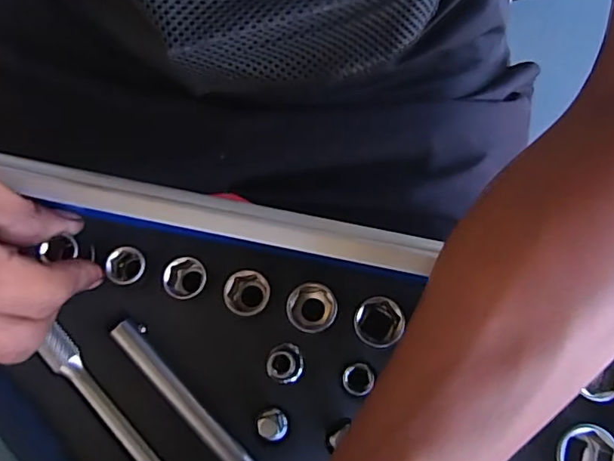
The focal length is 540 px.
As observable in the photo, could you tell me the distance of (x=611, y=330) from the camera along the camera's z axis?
200 millimetres

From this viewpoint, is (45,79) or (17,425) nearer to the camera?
(17,425)

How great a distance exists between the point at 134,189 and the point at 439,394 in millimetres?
178

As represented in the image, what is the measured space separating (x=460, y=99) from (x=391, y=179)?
7.3 centimetres

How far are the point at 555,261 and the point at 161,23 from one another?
22.9cm

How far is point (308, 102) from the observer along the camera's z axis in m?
0.374

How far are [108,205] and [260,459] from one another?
5.87 inches

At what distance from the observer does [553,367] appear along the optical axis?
19.9cm

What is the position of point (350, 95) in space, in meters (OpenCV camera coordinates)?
(0.032, -0.093, 0.369)

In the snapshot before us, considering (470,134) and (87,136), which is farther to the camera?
(87,136)

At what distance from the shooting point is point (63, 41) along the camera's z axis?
0.392 m

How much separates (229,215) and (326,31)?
0.117 metres

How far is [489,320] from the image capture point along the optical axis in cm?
20.0

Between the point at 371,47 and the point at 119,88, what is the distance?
0.599 feet

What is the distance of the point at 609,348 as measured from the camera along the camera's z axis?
0.206 m

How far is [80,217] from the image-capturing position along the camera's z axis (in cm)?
30.4

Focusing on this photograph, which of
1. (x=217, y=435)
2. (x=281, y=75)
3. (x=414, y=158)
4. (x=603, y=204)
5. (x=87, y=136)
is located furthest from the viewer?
(x=87, y=136)

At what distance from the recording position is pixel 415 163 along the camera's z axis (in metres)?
0.360

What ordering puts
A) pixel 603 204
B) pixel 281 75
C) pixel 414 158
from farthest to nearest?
1. pixel 414 158
2. pixel 281 75
3. pixel 603 204

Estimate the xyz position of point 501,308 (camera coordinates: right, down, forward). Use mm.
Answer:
(75, 30, 199)

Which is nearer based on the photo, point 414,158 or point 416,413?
point 416,413

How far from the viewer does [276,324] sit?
0.298 meters

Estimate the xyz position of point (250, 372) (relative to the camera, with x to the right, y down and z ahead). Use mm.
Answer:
(-29, 77, 294)
